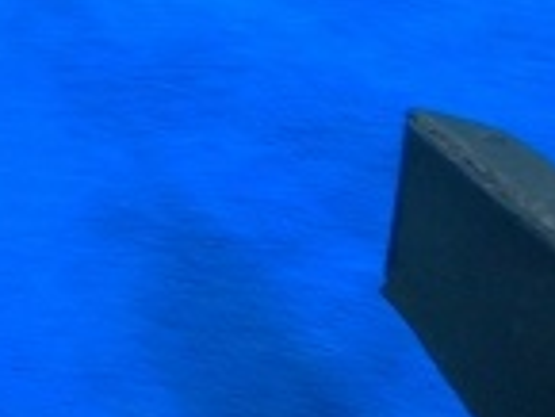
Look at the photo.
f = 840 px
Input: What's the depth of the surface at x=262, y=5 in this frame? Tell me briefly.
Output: Around 18.5cm.
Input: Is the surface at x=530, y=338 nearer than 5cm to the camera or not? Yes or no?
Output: No
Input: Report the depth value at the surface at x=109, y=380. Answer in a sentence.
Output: I'd say 14.9cm.
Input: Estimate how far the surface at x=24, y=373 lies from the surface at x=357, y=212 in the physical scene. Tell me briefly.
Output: approx 7.0cm
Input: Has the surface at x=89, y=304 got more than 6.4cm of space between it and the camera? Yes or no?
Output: Yes
